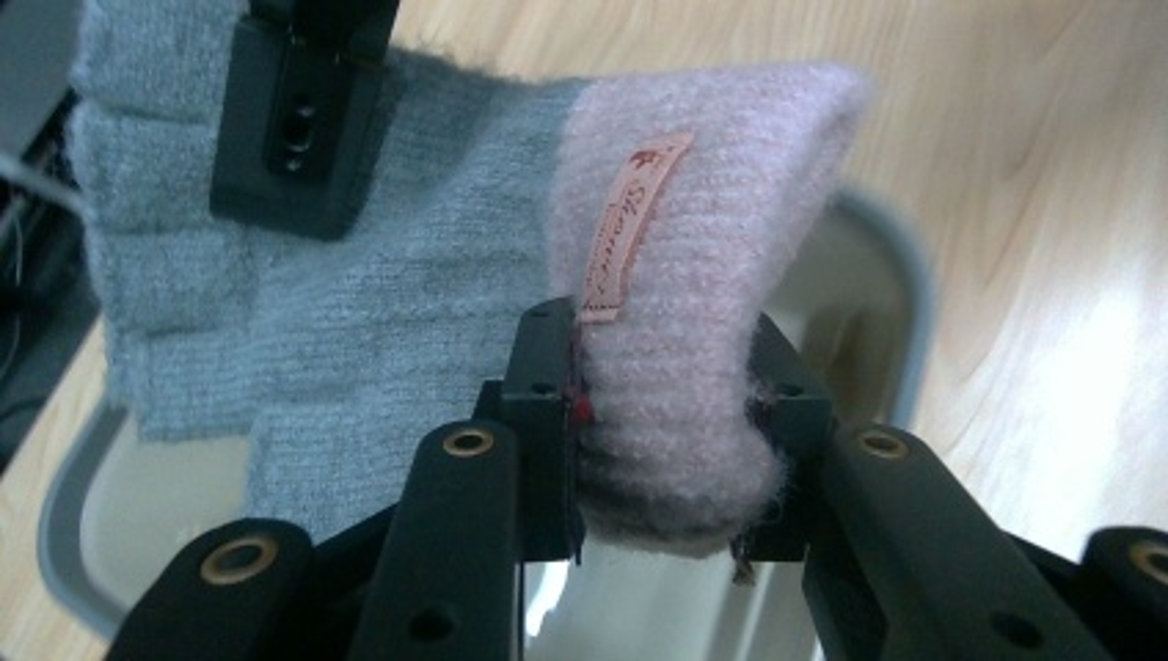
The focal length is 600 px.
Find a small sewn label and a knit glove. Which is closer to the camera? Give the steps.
Small sewn label: pixel (632, 229), depth ≈ 9.0 cm
Knit glove: pixel (414, 318), depth ≈ 13.7 cm
Compare the depths: 9.0 < 13.7
Answer: small sewn label
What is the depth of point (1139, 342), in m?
0.204
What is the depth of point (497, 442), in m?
0.071
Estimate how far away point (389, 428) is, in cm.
13.5
